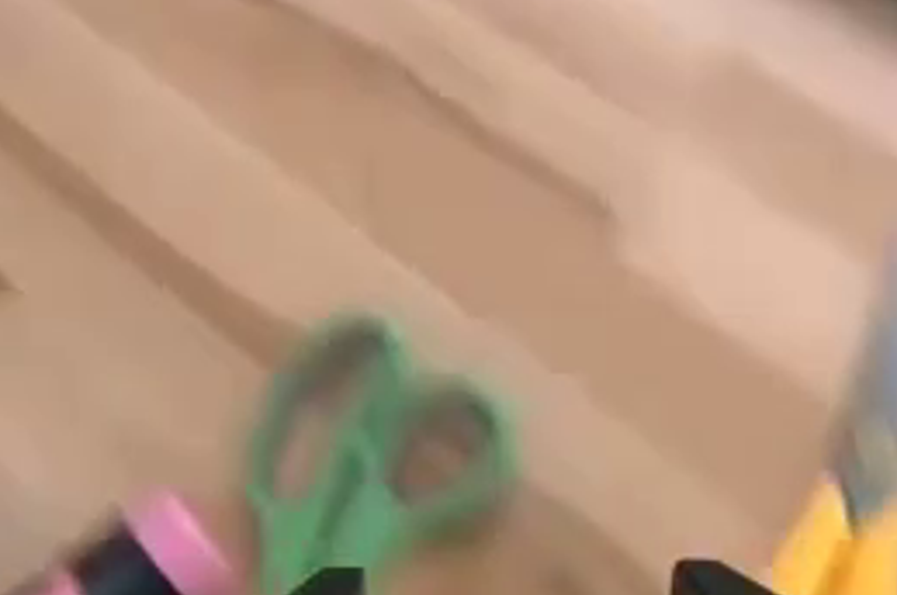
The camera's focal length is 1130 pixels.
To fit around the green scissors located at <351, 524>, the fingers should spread 78 millimeters.
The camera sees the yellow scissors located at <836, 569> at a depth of 304 millimeters.
